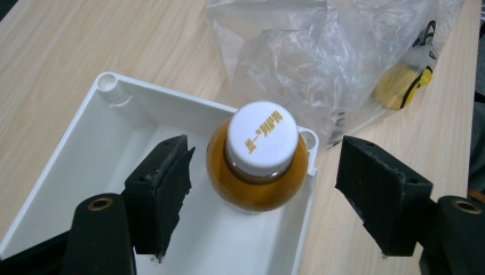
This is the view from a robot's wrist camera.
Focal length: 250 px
At what distance from the camera does the plastic bag appear? A rough figure will do.
22 cm from the camera.
Do you know how wide the white cap is? A rough figure will do.
I'd put it at 3 cm.
